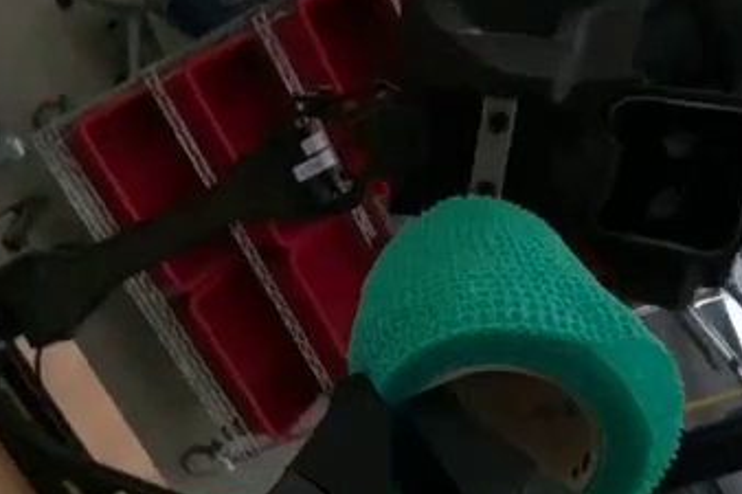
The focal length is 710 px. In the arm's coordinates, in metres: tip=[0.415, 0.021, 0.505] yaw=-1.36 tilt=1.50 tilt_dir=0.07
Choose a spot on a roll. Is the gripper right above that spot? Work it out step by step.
Roll: at (514, 326)
Spot straight below the gripper: (386, 408)
Error right in the picture ≈ -0.009 m, after correcting for the viewing angle (in raw pixels, the point is right of the landing spot)
Error up in the picture ≈ -0.004 m
Picture right, in the arm's axes = (cos(yaw), sin(yaw)) = (cos(-1.36), sin(-1.36)) = (0.209, -0.978)
Picture up, in the arm's axes = (-sin(yaw), cos(yaw)) = (0.978, 0.209)
Move = error right · picture right + error up · picture up = -0.009 · (0.209, -0.978) + (-0.004) · (0.978, 0.209) = (-0.006, 0.008) m
Goal = tip + move = (0.415, 0.021) + (-0.006, 0.008) = (0.409, 0.029) m
Length of the move = √((-0.006)² + 0.008²) = 0.010 m
Lined up (within 0.02 m)? 0.010 < 0.02, so yes
